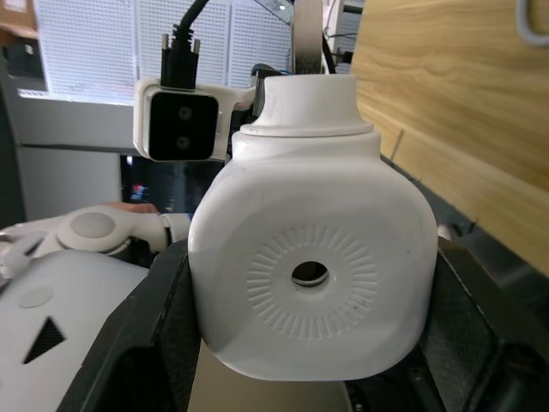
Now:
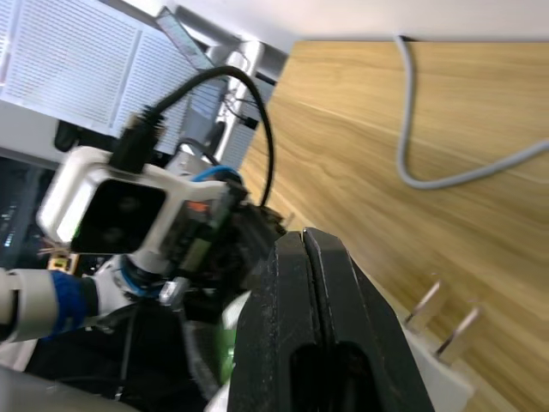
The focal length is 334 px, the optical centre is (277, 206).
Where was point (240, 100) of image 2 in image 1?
[333, 37]
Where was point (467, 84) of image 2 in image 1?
out of view
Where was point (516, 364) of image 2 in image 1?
out of view
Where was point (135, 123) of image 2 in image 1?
moved
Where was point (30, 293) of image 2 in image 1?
[176, 228]
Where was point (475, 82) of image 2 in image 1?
out of view
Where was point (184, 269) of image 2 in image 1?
moved
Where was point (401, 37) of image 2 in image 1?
out of view
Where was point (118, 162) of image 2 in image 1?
moved
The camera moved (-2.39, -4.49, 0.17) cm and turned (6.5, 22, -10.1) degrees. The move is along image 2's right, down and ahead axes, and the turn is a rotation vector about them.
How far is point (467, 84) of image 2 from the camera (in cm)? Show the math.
In image 1: out of view, so can't triangulate
Depth by eye: about 31.1 cm
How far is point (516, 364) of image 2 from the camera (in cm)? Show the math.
In image 1: out of view, so can't triangulate
Depth by eye: about 22.6 cm
